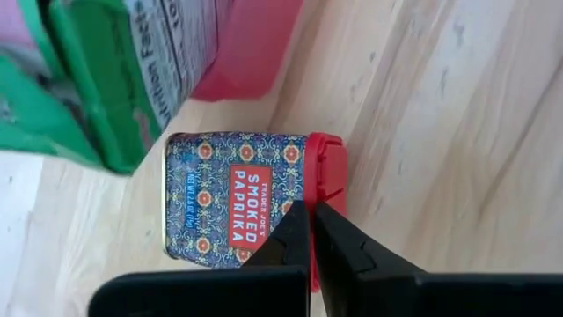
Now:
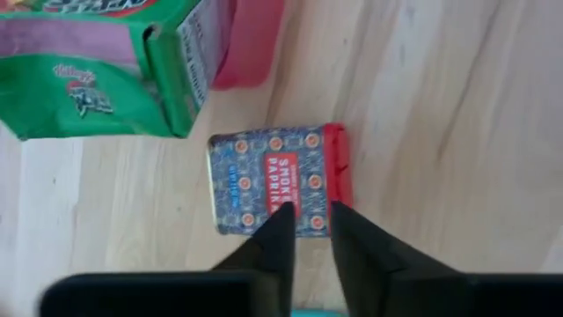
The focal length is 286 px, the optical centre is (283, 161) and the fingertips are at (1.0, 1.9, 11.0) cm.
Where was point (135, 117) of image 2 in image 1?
[50, 135]
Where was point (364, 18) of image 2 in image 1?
[399, 31]
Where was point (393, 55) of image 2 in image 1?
[432, 81]
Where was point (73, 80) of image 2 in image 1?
out of view
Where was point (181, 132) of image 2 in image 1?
[122, 166]
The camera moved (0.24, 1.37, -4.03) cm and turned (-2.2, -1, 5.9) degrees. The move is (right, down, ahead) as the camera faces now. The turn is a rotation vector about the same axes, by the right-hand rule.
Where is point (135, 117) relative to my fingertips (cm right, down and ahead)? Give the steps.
Same point in image 1: (50, 135)
Lens distortion: small
Corrected for the turn = (50, 135) rotated by (2.2, 1, -5.9) degrees = (56, 148)
Shift in x = 56 - 135 = -79 px
Pixels from centre = 56 - 283 = -227 px
Depth = (focal length * move right - pixels from centre * move ahead) / shift = (286 * 0.24 - (-227) * (-4.03)) / (-79) = (68.64 - 914.81) / (-79) = -846.17 / (-79) = 10.7 cm
Right of the camera = (x - centre x) * depth / focal length = (135 - 283) * 10.7 / 286 = -5.5 cm
Down from the camera = (y - centre y) * depth / focal length = (117 - 161) * 10.7 / 286 = -1.6 cm
Offset = (right, down, depth) - fingertips = (-5.5, -1.6, 10.7) - (1.0, 1.9, 11.0) = (-6.5, -3.5, -0.3) cm
Would closing now pinch that exact spot? no
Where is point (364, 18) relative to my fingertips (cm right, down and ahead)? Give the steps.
Same point in image 1: (399, 31)
Lens distortion: small
Corrected for the turn = (399, 31) rotated by (2.2, 1, -5.9) degrees = (392, 5)
Shift in x = 392 - 364 = 28 px
Pixels from centre = 392 - 283 = 109 px
Depth = (focal length * move right - pixels from centre * move ahead) / shift = (286 * 0.24 - 109 * (-4.03)) / 28 = (68.64 - (-439.27)) / 28 = 507.91 / 28 = 18.1 cm
Right of the camera = (x - centre x) * depth / focal length = (364 - 283) * 18.1 / 286 = 5.1 cm
Down from the camera = (y - centre y) * depth / focal length = (18 - 161) * 18.1 / 286 = -9.1 cm
Offset = (right, down, depth) - fingertips = (5.1, -9.1, 18.1) - (1.0, 1.9, 11.0) = (4.1, -11.0, 7.1) cm
Would closing now pinch that exact spot? no
